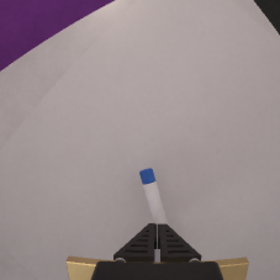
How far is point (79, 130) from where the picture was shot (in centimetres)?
18.6

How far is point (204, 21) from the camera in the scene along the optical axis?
0.611ft

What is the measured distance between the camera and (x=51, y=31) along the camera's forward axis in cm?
72.8

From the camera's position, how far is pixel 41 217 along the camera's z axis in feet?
0.606

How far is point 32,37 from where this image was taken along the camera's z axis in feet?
2.299

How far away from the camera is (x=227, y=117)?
183mm

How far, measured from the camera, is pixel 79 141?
186mm

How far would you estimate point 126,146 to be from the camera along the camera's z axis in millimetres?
185

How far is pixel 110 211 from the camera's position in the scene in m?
0.184
